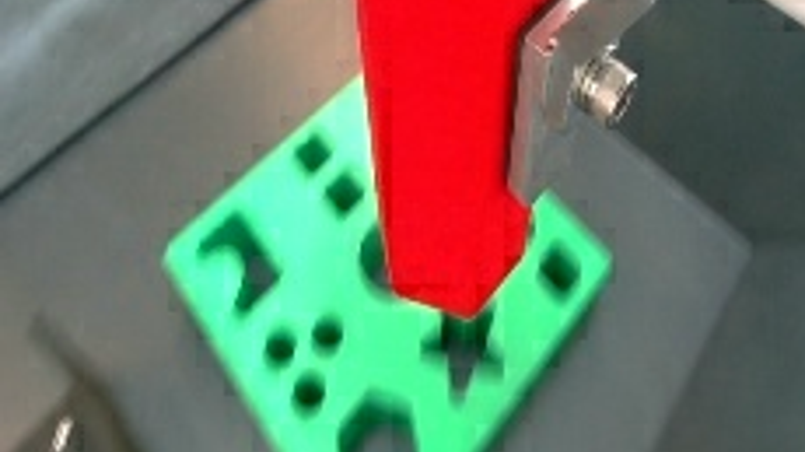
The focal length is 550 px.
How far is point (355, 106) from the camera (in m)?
0.45
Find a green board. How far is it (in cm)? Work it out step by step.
Pixel: (323, 299)
Endpoints: (209, 209), (500, 428)
Span in the image = √((500 - 209)² + (428 - 209)²) = 364 px
Real span ≈ 24.0 cm
Distance = focal length × real span / span in the image = 550 × 24.0 / 364 = 36.3 cm
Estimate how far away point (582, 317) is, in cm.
42.5
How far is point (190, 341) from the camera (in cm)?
41.2
